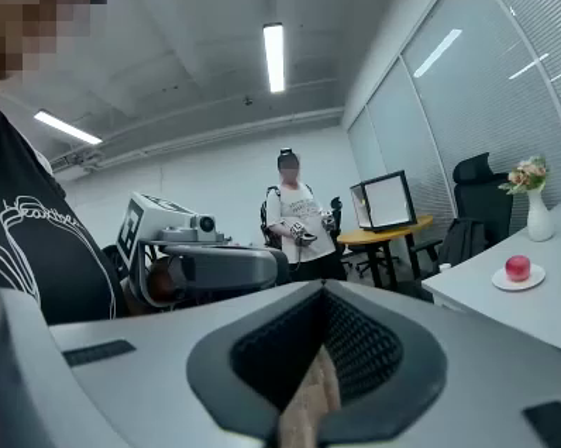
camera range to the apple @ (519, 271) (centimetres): 35.3
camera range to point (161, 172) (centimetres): 457.4
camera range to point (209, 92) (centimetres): 388.5
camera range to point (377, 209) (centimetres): 178.9
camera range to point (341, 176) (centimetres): 405.7
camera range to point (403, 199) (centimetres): 158.6
